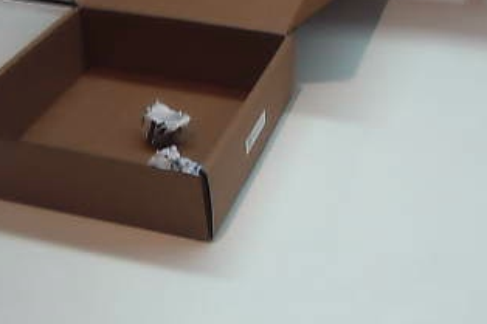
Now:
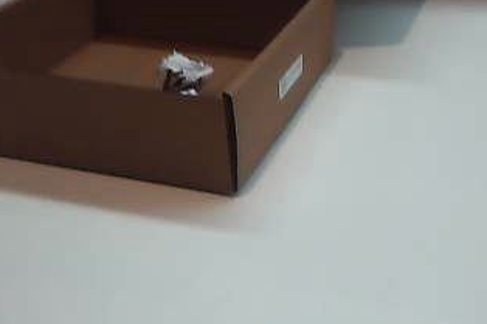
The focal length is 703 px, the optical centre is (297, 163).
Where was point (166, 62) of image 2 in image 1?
[150, 113]
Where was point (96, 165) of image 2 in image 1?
[96, 213]
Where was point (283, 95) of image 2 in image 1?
[249, 149]
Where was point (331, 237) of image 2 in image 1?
[286, 280]
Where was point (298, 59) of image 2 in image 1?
[262, 114]
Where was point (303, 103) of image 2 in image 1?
[266, 145]
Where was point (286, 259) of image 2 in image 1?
[250, 301]
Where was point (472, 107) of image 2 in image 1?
[406, 150]
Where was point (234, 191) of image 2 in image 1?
[211, 238]
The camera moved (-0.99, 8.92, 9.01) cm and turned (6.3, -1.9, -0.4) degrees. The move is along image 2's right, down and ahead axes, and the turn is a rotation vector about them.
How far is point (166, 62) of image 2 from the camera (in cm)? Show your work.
In image 1: (150, 113)
Lens distortion: small
With the camera's turn undone = (150, 113) rotated by (-6.3, 1.9, 0.4) degrees = (175, 190)
Parallax in y = 190 - 62 = 128 px
Pixels from centre = 190 - 163 = 27 px
Depth = (focal length * move down - pixels from centre * move ahead) / parallax = (703 * 8.92 - 27 * 9.01) / 128 = (6270.76 - 243.27) / 128 = 6027.49 / 128 = 47.1 cm
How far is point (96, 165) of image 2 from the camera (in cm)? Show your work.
In image 1: (96, 213)
Lens distortion: small
With the camera's turn undone = (96, 213) rotated by (-6.3, 1.9, 0.4) degrees = (118, 289)
Parallax in y = 289 - 165 = 124 px
Pixels from centre = 289 - 163 = 126 px
Depth = (focal length * move down - pixels from centre * move ahead) / parallax = (703 * 8.92 - 126 * 9.01) / 124 = (6270.76 - 1135.26) / 124 = 5135.5 / 124 = 41.4 cm
